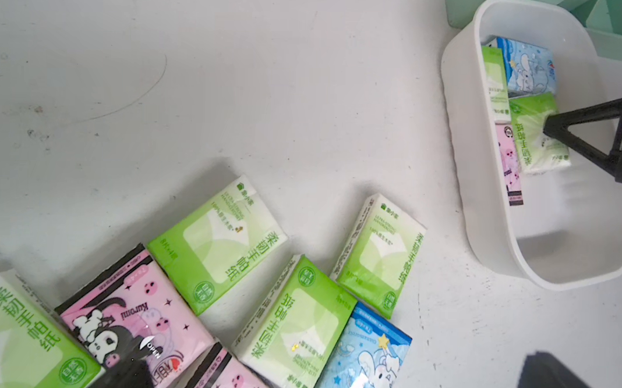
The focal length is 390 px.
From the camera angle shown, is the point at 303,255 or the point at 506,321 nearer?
the point at 303,255

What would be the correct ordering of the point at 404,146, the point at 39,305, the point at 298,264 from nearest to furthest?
the point at 39,305, the point at 298,264, the point at 404,146

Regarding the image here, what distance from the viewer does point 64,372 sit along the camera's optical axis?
0.23 metres

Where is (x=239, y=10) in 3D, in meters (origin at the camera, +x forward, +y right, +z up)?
(0.315, -0.059, 0.143)

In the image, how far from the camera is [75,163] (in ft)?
0.87

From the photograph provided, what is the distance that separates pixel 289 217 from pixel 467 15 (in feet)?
0.86

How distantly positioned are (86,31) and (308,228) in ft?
0.68

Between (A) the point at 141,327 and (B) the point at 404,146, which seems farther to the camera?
(B) the point at 404,146

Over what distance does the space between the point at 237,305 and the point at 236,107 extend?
13.7 centimetres

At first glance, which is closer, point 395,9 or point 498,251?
point 498,251

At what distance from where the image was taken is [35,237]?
0.26m

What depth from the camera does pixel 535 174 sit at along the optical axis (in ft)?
1.30

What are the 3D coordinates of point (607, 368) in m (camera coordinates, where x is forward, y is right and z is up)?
(0.403, 0.308, -0.168)

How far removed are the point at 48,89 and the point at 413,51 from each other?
301 mm

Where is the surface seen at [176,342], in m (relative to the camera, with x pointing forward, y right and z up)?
(0.249, -0.079, -0.081)

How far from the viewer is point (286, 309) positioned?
0.27 meters

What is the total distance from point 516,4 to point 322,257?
27.8 centimetres

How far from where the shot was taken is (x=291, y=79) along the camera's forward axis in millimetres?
324

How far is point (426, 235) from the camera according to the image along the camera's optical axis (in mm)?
348

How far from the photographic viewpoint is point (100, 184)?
0.884ft

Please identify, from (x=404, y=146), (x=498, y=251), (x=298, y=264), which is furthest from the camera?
(x=404, y=146)

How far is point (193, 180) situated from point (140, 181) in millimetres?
34

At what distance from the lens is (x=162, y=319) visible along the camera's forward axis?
24.7 centimetres
